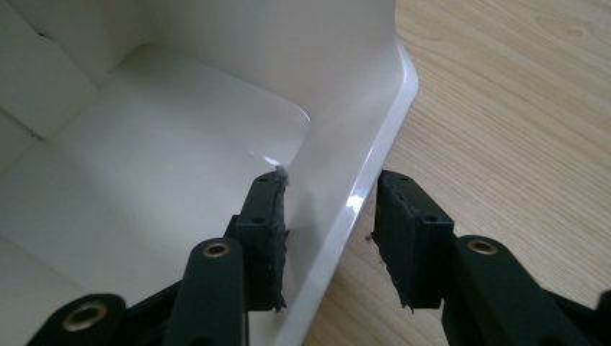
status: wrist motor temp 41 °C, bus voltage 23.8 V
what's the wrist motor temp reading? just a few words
41 °C
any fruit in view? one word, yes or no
No
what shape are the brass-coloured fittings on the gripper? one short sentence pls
They are round rings with a hole or recess in the middle.
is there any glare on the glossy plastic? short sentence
Yes, there are small bright highlights on the glossy white plastic.
what is distance of the spot near 179,144 to the camera
Give it in cm. No need to be exact. Just the number.
17
Guess how far point 74,108 is from the lens. Give it in cm. No need to be exact. Just the number.
17
